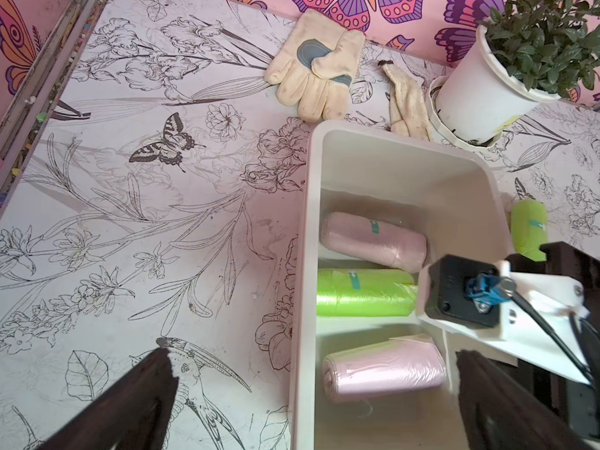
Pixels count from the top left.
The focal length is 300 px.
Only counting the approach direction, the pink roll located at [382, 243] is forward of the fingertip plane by twenty-four centimetres.
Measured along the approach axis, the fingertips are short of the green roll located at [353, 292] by nineteen centimetres.
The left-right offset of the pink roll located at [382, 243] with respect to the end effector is eight centimetres to the right.
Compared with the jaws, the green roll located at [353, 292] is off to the right.
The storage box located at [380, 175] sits twenty-eight centimetres from the gripper's fingertips.
